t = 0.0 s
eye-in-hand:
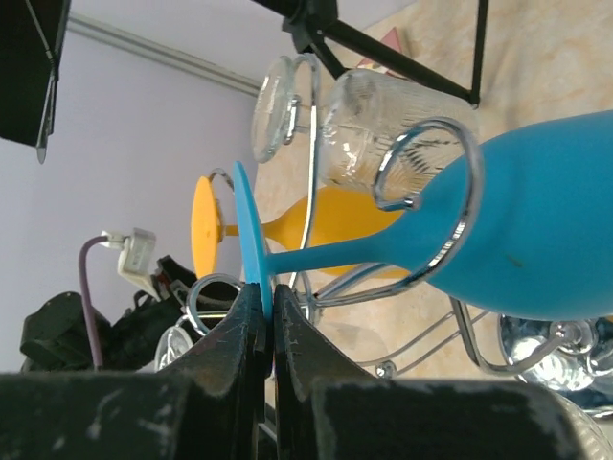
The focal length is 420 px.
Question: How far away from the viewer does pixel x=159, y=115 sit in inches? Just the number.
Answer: 36.3

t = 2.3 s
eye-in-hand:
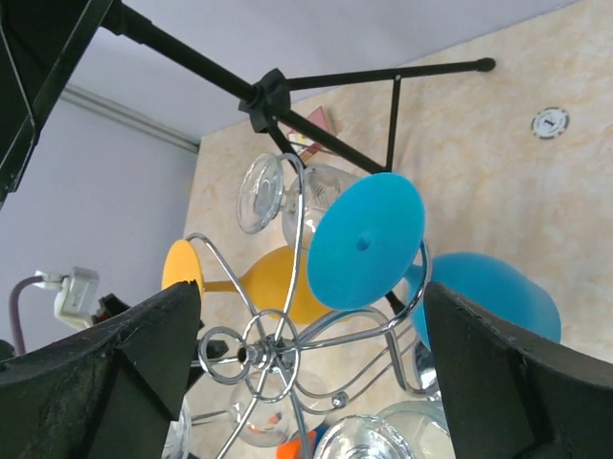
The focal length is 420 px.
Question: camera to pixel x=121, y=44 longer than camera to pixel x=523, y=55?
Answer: yep

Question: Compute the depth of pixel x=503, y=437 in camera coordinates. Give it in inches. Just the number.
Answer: 3.4

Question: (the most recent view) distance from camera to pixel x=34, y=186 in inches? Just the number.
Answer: 33.4

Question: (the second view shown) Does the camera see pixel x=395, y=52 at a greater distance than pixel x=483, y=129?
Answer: yep

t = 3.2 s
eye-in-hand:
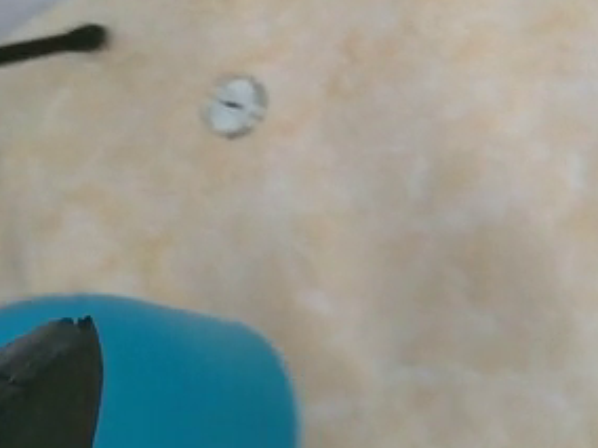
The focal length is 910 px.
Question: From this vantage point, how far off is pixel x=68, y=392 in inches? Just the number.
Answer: 5.4

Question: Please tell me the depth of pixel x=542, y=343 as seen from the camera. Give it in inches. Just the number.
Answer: 16.8

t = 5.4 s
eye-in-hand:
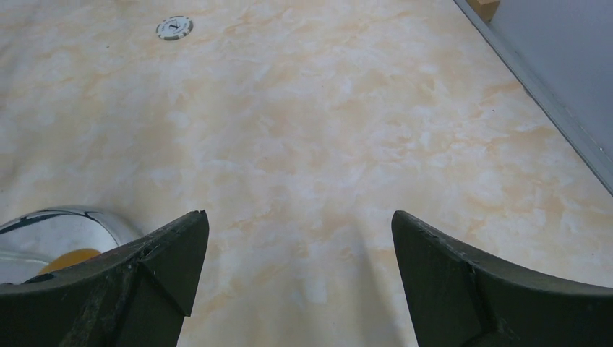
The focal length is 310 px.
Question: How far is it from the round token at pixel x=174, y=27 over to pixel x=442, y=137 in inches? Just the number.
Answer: 11.9

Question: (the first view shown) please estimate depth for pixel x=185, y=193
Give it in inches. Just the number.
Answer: 37.8

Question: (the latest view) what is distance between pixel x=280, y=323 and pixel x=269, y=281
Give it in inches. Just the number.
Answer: 1.0

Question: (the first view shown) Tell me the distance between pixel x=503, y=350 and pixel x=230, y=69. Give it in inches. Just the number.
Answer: 33.0

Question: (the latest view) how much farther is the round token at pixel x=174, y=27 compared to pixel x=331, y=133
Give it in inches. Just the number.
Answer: 3.5

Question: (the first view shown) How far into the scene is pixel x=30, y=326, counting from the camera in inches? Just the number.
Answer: 14.9

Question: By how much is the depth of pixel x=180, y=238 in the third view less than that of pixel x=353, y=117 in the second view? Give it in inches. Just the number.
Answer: 6.6

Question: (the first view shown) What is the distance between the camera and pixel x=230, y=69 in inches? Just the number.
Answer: 38.6

